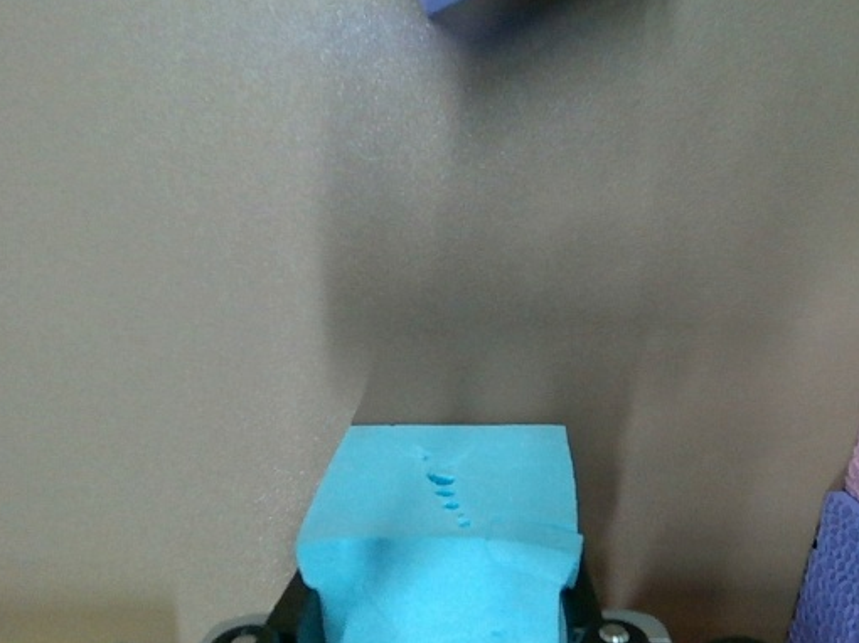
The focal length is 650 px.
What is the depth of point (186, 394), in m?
0.183
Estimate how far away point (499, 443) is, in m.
0.167
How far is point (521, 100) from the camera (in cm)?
16.7
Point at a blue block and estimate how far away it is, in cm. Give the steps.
Location: (442, 544)
Edge pixels: (307, 582), (571, 582)
Size in the image = 571 − 307 = 264 px
True size ≈ 5.2 cm
Distance from the camera = focal length × true size / size in the image = 650 × 5.2 / 264 = 12.8 cm
